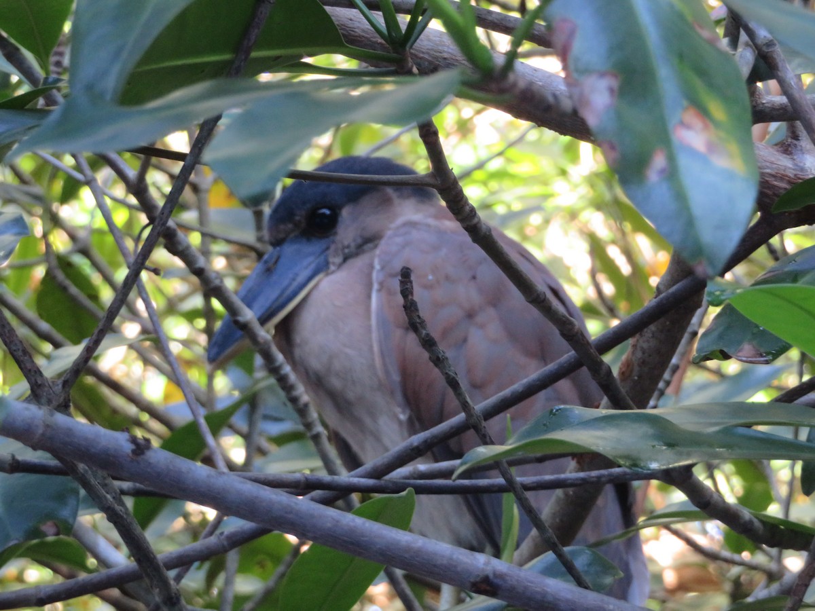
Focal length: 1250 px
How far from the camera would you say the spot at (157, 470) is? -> approx. 632 mm
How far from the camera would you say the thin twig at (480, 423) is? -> approx. 682 mm
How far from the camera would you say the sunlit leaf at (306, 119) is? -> approx. 558 mm
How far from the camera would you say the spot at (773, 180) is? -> approx. 734 mm
